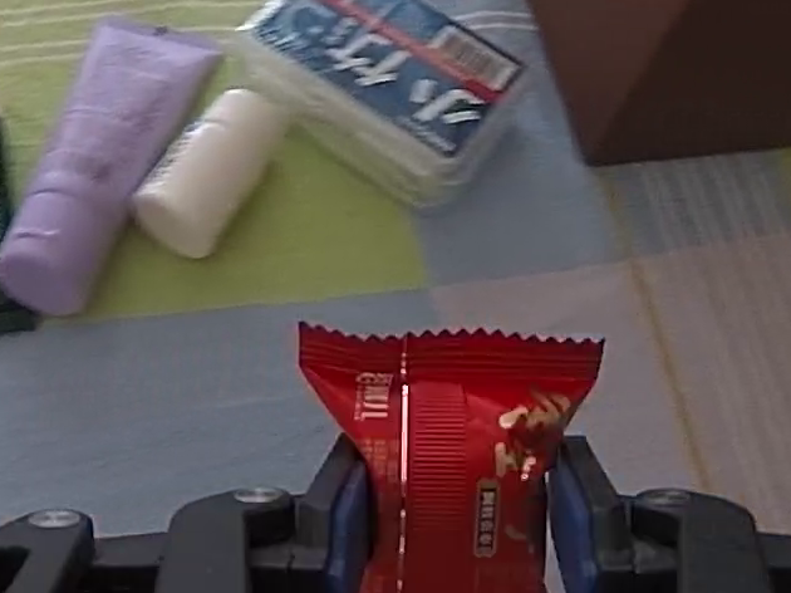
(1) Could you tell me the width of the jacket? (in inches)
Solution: no jacket in this image
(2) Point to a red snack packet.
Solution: (442, 432)
